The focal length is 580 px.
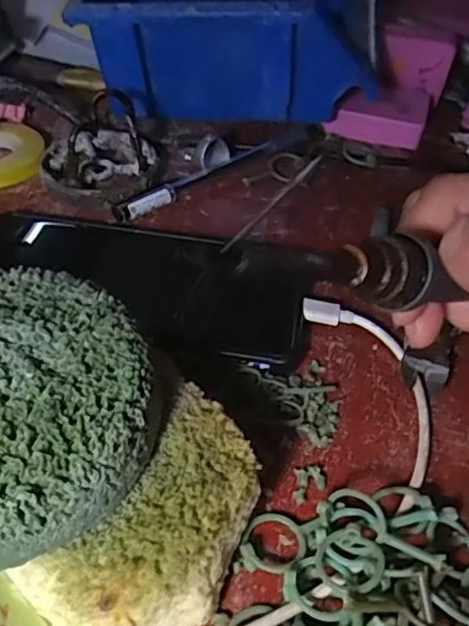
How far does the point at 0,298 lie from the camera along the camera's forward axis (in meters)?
0.194

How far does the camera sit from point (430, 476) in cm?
23.0

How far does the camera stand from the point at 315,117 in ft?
1.227

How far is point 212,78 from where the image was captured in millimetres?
354

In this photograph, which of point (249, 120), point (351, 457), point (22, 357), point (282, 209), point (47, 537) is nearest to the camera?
point (47, 537)

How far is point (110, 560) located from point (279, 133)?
0.288 meters

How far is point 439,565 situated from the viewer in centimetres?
18.7

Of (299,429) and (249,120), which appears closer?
(299,429)

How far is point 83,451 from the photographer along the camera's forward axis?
15.5 cm

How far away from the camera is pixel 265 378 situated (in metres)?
0.250

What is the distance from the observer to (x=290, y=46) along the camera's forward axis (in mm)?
322

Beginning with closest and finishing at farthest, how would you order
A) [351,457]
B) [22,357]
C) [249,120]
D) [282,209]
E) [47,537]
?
1. [47,537]
2. [22,357]
3. [351,457]
4. [282,209]
5. [249,120]

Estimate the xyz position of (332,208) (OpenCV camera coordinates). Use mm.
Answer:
(57, -60, 341)

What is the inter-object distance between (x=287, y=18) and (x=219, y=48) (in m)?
0.045

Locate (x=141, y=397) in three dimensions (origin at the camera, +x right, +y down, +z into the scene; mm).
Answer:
(-28, 26, 172)

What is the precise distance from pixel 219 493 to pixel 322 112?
27.2 cm

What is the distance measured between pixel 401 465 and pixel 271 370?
0.216 ft

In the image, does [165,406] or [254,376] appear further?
[254,376]

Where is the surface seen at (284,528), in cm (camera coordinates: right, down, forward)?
(1.8, 7.9, 20.9)

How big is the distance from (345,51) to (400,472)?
0.223 meters

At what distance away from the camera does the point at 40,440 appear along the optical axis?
156 mm

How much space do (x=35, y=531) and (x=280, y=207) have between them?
9.37 inches

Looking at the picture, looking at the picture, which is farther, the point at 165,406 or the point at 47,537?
the point at 165,406
